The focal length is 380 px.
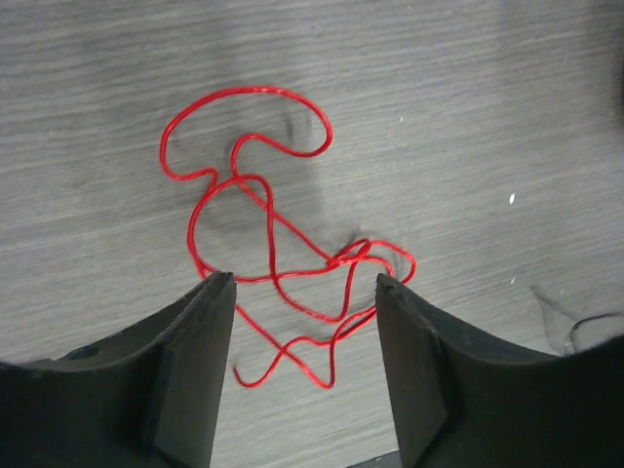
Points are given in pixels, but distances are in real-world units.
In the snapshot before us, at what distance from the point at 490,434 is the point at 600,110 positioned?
0.257 meters

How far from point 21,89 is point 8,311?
10.9cm

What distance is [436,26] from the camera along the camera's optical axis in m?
0.194

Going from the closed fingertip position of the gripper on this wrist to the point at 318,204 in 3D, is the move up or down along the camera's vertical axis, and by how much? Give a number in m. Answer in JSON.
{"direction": "up", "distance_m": 0.036}

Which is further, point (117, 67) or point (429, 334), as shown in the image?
point (117, 67)

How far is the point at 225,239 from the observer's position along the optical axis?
205 millimetres

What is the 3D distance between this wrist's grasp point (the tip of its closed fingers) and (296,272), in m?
0.074

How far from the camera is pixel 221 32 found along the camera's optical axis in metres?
0.172

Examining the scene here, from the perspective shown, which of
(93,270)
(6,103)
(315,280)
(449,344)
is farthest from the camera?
(315,280)

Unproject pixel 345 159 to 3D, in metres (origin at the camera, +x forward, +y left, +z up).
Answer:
(0.207, -0.018, 0.041)

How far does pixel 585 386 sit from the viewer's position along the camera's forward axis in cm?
4.1

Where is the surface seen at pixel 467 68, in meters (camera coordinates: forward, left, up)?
(0.206, -0.084, 0.091)

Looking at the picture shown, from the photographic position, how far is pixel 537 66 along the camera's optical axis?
0.216 meters

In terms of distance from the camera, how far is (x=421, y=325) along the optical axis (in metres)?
0.092

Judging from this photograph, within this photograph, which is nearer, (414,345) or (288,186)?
(414,345)

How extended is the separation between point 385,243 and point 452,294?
6.8 cm

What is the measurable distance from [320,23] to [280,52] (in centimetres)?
2.3

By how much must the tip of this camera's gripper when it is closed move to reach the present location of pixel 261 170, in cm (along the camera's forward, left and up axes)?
(4.8, 2.3, 5.2)

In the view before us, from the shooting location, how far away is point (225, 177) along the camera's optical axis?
19.4 centimetres

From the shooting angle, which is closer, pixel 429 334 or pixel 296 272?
pixel 429 334

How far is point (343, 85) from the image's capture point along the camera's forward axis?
19.3 cm

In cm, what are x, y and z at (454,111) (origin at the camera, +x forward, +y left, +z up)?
(21.3, -7.9, 7.0)

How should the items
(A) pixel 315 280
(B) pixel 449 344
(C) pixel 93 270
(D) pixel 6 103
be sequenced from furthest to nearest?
(A) pixel 315 280
(C) pixel 93 270
(D) pixel 6 103
(B) pixel 449 344

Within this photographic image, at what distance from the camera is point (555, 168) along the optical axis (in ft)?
0.797

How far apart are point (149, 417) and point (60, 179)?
0.492 ft

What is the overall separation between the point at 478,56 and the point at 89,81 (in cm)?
19.4

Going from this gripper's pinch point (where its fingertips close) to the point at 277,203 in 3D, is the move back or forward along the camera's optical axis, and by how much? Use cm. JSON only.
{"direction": "forward", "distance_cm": 5.6}
